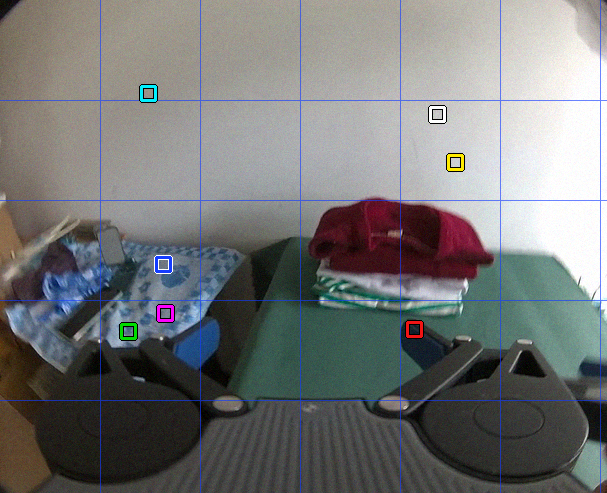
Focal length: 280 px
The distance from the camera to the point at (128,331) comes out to 430 millimetres.
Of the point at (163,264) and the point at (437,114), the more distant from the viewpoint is the point at (163,264).
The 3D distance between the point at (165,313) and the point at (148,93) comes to 506 millimetres.
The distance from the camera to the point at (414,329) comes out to 123 millimetres.
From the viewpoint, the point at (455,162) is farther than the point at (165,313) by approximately 85 millimetres.
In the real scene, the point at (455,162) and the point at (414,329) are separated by 578 millimetres, point to point.
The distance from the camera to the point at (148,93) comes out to 514 millimetres.
